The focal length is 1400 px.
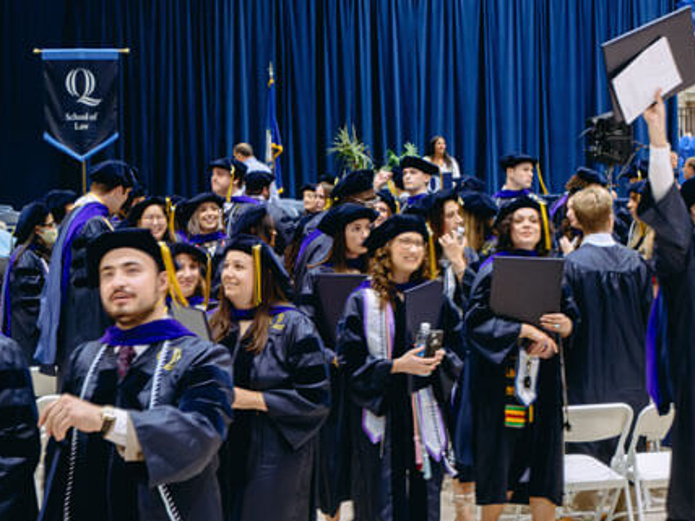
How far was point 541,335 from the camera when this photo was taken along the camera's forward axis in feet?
18.7

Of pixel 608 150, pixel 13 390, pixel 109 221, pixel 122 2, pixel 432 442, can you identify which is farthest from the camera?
pixel 122 2

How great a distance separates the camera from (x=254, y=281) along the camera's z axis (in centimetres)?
440

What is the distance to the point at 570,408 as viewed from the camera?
20.9 feet

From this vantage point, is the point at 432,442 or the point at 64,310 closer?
the point at 432,442

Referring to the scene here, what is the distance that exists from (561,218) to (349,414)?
14.7ft

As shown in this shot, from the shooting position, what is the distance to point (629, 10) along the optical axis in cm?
2052

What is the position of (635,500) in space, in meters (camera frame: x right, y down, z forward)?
(1.23, 1.05, 6.63)

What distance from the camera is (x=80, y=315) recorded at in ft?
22.2

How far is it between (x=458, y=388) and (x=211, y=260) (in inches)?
46.6

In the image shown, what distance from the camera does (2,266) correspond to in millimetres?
10196

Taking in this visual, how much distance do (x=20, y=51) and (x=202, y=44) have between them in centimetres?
245

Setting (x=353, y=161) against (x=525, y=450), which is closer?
(x=525, y=450)

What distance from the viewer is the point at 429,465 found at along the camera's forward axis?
17.5 feet

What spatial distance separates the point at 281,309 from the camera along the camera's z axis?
4409 mm

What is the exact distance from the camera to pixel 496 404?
19.4 feet

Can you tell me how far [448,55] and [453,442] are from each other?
1435 cm

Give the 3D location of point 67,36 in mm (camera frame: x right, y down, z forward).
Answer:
(-3681, -2971, 18230)

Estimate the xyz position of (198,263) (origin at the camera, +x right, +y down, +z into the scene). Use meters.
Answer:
(-0.52, 0.01, 4.91)

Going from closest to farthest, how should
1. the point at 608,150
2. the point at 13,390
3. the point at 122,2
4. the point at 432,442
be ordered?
1. the point at 13,390
2. the point at 432,442
3. the point at 608,150
4. the point at 122,2

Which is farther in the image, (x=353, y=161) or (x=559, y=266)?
(x=353, y=161)

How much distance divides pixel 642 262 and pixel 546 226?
643 mm

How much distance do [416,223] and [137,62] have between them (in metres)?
13.9
